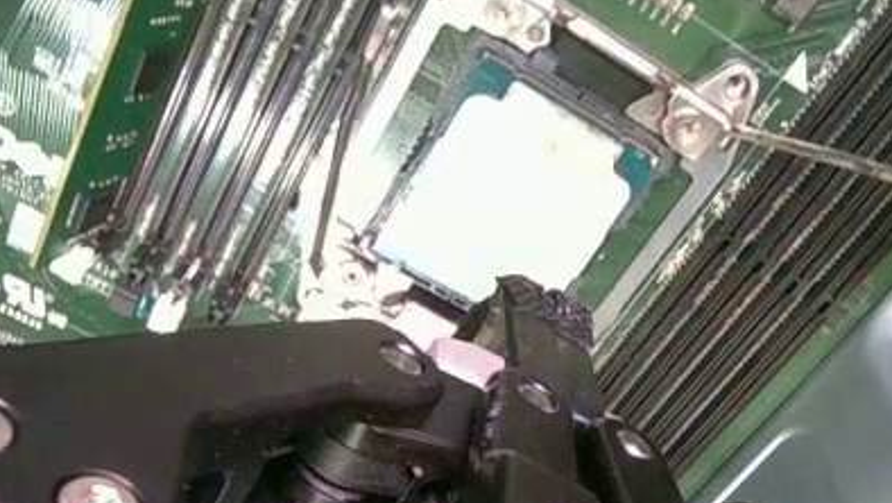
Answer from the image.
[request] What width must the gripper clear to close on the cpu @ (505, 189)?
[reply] Roughly 4.3cm
